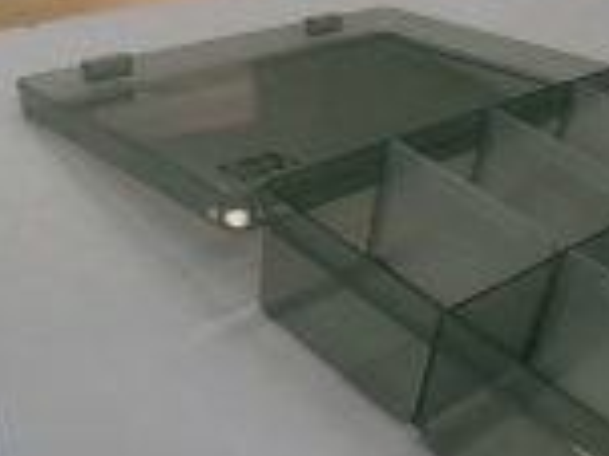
the point at <425, 10> camera depth (inches): 19.3
nearer item, the point at <590, 46> vs the point at <179, 324>: point at <179, 324>
the point at <171, 131> to the point at <425, 10> dist (inches): 8.6
lens-to-point at <348, 332> distance (inches): 8.9
the point at <203, 312> depth (from camera) (inches): 9.9
measured depth of the point at <171, 131> (inches): 12.8
the point at <312, 228> distance to camera (inches): 8.7
